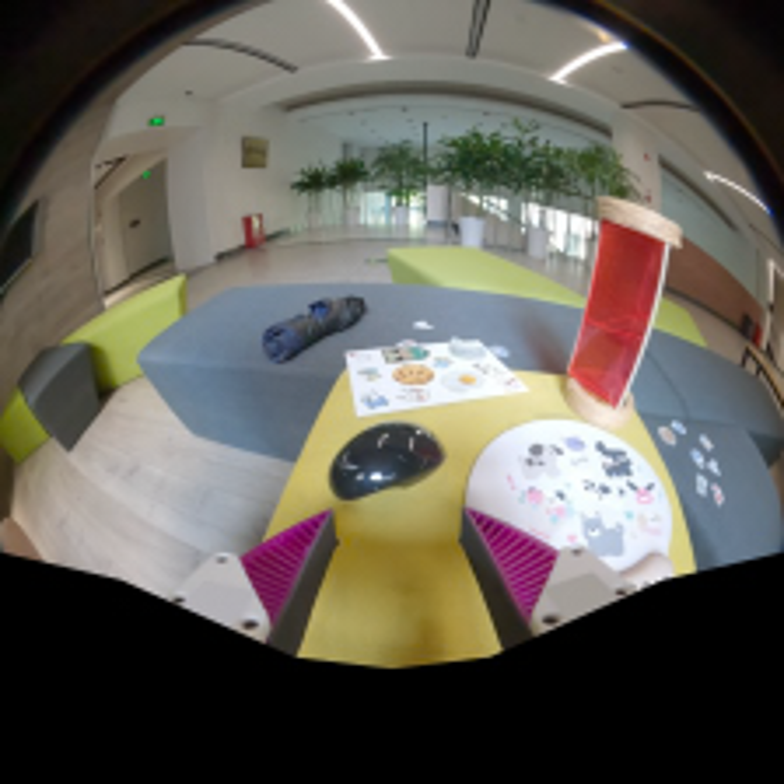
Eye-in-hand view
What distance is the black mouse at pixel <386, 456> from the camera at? 0.246 m
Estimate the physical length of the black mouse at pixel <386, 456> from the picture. 0.093 m
